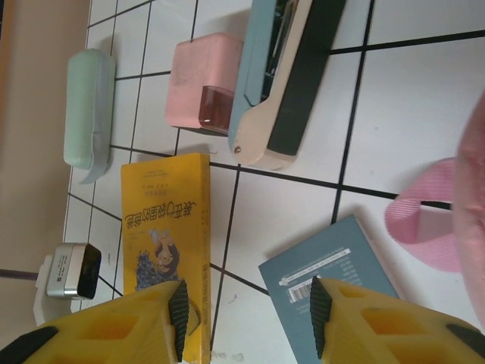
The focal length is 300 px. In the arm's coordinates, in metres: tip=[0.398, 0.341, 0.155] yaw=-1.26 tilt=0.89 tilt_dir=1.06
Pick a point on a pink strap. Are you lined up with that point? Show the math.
Pink strap: at (433, 186)
Spot straight below the gripper: (377, 258)
Offset right in the image ≈ 0.033 m
Offset up in the image ≈ 0.043 m
Image right, in the arm's axes = (cos(yaw), sin(yaw)) = (cos(-1.26), sin(-1.26)) = (0.306, -0.952)
Image up, in the arm's axes = (-sin(yaw), cos(yaw)) = (0.952, 0.306)
Move = offset right · image right + offset up · image up = 0.033 · (0.306, -0.952) + 0.043 · (0.952, 0.306) = (0.051, -0.018) m
Target = tip + move = (0.398, 0.341) + (0.051, -0.018) = (0.449, 0.323) m
Length of the move = √(0.051² + (-0.018)²) = 0.054 m
Lined up (within 0.02 m)? 0.054 ≥ 0.02, so no
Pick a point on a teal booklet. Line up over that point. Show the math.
Teal booklet: at (337, 253)
Spot straight below the gripper: (377, 258)
Offset right in the image ≈ -0.027 m
Offset up in the image ≈ 0.002 m
Image right, in the arm's axes = (cos(yaw), sin(yaw)) = (cos(-1.26), sin(-1.26)) = (0.306, -0.952)
Image up, in the arm's axes = (-sin(yaw), cos(yaw)) = (0.952, 0.306)
Move = offset right · image right + offset up · image up = -0.027 · (0.306, -0.952) + 0.002 · (0.952, 0.306) = (-0.006, 0.026) m
Target = tip + move = (0.398, 0.341) + (-0.006, 0.026) = (0.392, 0.367) m
Length of the move = √((-0.006)² + 0.026²) = 0.027 m
Already lined up (within 0.02 m)? 0.027 ≥ 0.02, so no
